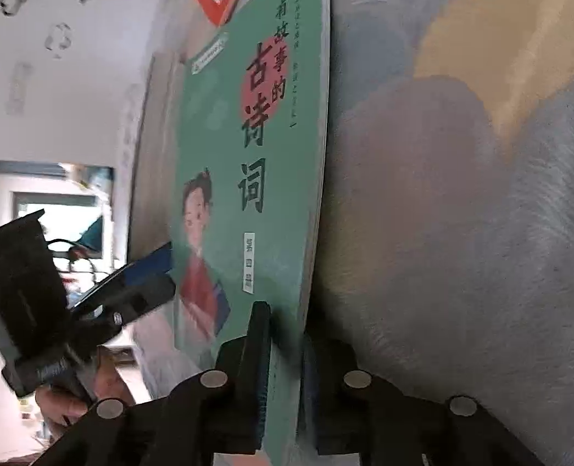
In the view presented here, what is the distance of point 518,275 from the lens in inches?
2.81

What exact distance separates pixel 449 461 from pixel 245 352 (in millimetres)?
69

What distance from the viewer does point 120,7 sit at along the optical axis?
1.240m

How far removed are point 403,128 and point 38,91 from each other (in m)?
1.727

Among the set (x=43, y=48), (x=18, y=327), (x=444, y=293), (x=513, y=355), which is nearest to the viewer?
(x=513, y=355)

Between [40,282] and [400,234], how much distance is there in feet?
0.825

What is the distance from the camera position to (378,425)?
0.067 m

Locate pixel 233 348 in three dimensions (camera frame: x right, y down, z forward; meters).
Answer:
(-0.018, 0.039, 0.108)

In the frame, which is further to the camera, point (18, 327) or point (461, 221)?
point (18, 327)

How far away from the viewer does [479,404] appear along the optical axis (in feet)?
0.251

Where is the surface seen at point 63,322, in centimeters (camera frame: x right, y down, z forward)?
(-17.5, 7.2, 21.7)

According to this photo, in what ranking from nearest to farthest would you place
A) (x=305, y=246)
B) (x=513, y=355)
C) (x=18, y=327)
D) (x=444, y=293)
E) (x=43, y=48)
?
(x=513, y=355) → (x=444, y=293) → (x=305, y=246) → (x=18, y=327) → (x=43, y=48)

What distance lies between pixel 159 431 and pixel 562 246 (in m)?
0.103

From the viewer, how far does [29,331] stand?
187 mm

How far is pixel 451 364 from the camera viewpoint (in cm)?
8.7

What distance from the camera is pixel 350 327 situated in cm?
12.3

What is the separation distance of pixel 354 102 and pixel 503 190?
0.226ft

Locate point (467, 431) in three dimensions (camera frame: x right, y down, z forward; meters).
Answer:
(0.044, 0.049, 0.063)

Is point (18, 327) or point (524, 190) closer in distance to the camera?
point (524, 190)

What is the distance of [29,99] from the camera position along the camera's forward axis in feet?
3.781

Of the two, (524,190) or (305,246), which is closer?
(524,190)

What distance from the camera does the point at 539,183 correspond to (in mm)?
67

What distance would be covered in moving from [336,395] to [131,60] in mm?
1752
